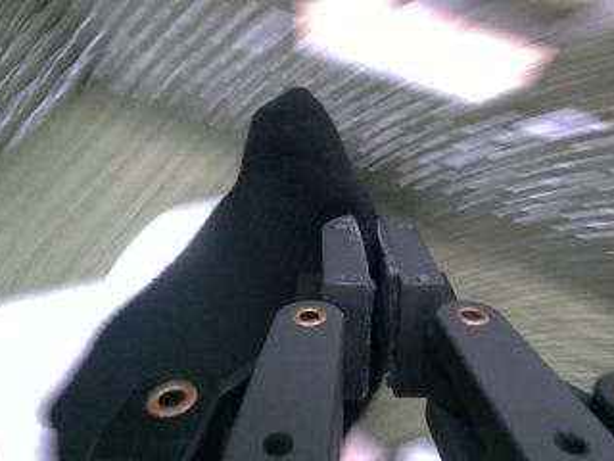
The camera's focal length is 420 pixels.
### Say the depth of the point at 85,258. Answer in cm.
about 19.4 centimeters

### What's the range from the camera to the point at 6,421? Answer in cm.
about 16.0 centimeters

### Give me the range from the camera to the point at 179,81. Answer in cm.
about 24.1 centimeters

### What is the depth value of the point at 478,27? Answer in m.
about 0.137 meters

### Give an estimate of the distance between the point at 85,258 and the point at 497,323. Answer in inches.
about 7.2 inches

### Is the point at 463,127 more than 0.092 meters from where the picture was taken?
yes

